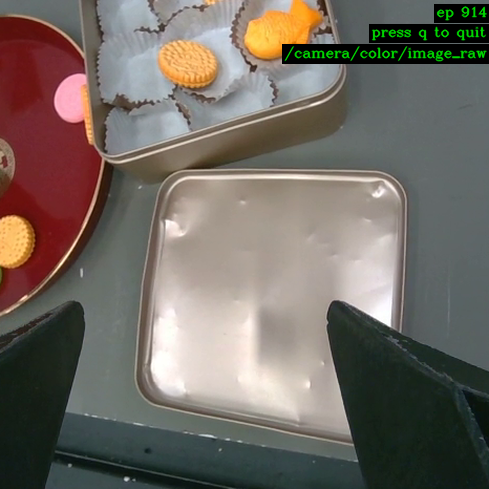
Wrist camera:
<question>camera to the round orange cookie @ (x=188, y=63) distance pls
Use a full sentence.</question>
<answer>In this image, the depth of the round orange cookie @ (x=188, y=63) is roughly 327 mm.</answer>
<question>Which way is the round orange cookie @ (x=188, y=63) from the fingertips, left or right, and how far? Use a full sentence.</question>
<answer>To line the gripper up with the round orange cookie @ (x=188, y=63), it needs to move 17 mm to the left.</answer>
